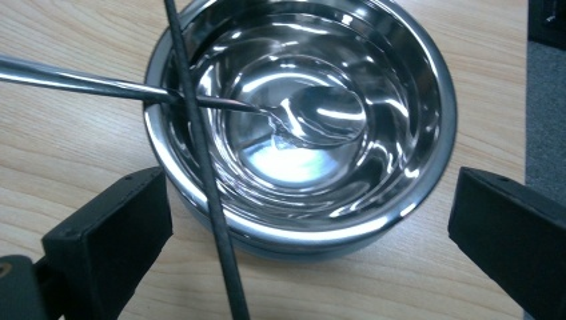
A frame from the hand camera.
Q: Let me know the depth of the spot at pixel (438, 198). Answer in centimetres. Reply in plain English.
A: The spot at pixel (438, 198) appears at a camera distance of 16.7 centimetres.
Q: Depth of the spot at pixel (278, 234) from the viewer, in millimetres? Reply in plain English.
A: In camera coordinates, the spot at pixel (278, 234) has a depth of 109 millimetres.
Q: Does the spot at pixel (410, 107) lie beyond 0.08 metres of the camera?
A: Yes.
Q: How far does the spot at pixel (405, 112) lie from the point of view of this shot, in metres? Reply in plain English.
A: The spot at pixel (405, 112) is at a depth of 0.149 metres.
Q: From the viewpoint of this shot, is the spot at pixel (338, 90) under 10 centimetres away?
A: No.
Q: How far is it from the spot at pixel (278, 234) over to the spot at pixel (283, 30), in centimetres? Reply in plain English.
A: Taking depth into account, the spot at pixel (278, 234) and the spot at pixel (283, 30) are 11.5 centimetres apart.
